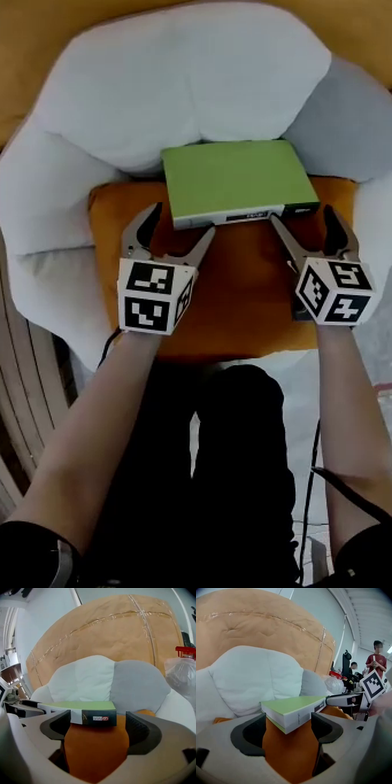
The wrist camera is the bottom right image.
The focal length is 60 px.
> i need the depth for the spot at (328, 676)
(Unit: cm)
53.7 centimetres
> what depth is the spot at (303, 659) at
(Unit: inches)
18.4 inches
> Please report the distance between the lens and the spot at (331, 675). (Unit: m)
0.519 metres
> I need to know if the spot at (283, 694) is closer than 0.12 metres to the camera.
No
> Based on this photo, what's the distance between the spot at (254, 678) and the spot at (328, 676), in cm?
60.8 centimetres
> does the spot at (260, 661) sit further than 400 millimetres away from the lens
No
